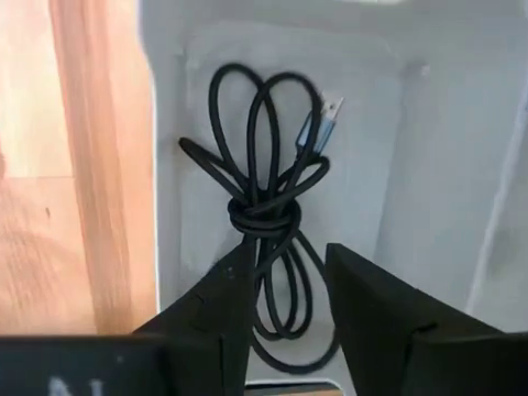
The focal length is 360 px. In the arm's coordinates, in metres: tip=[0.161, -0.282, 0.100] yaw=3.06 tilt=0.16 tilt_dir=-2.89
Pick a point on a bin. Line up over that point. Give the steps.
Bin: pixel (353, 176)
Spot straight below the gripper: (251, 191)
Error right in the picture ≈ 0.065 m
Error up in the picture ≈ 0.000 m
Picture right, in the arm's axes = (cos(yaw), sin(yaw)) = (cos(3.06), sin(3.06)) = (-0.997, 0.082)
Picture up, in the arm's axes = (-sin(yaw), cos(yaw)) = (-0.082, -0.997)
Move = error right * picture right + error up * picture up = 0.065 * (-0.997, 0.082) + 0.000 * (-0.082, -0.997) = (-0.065, 0.005) m
New position = tip + move = (0.161, -0.282) + (-0.065, 0.005) = (0.096, -0.277) m
Distance to move = sqrt((-0.065)^2 + 0.005^2) = 0.065 m
Lined up already (within 0.02 m)? 0.065 >= 0.02, so no
